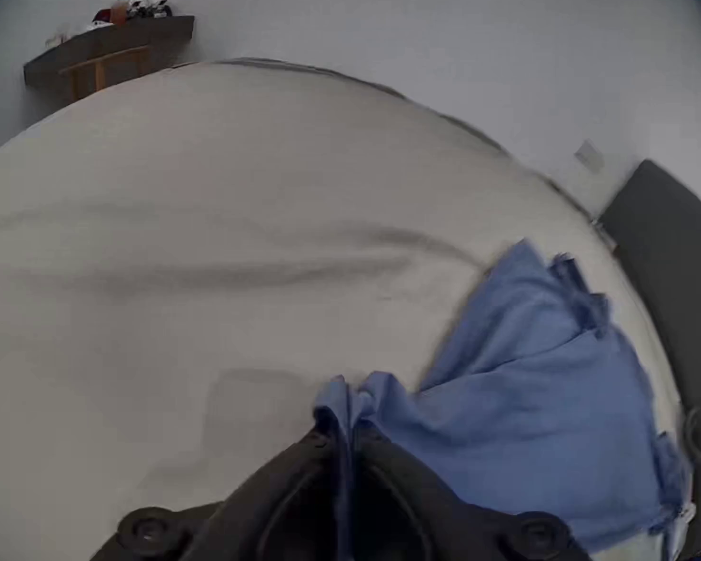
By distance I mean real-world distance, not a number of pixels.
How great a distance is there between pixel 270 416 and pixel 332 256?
0.411 feet

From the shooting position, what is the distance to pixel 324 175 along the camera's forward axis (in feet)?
0.947

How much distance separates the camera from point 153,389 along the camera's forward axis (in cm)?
10.8

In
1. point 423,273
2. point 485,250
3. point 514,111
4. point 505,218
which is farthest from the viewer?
point 514,111

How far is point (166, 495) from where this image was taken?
0.078 m

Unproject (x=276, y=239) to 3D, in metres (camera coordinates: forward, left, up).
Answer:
(0.202, 0.056, 0.032)

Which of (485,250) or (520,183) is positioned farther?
(520,183)

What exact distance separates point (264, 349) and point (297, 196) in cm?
15.7

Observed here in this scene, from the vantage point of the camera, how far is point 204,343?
13.4 cm

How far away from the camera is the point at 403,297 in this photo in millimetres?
205

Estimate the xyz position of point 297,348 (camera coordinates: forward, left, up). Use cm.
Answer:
(15.1, 3.1, -3.9)

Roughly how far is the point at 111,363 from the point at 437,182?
432 millimetres

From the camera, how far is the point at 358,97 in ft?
2.295

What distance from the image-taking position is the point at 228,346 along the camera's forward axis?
13.8 centimetres

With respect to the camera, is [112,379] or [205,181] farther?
[205,181]

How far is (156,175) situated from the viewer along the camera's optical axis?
0.707 ft

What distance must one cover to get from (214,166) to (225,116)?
182 mm

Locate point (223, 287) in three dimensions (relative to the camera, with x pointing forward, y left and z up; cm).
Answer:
(16.1, 8.1, -0.3)

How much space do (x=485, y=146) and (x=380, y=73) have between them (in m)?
0.533

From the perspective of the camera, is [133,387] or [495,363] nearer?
[133,387]

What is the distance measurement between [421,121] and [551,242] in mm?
526

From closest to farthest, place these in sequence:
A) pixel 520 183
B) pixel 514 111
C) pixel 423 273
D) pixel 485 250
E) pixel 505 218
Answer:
pixel 423 273 → pixel 485 250 → pixel 505 218 → pixel 520 183 → pixel 514 111

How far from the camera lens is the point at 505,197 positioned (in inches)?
19.19
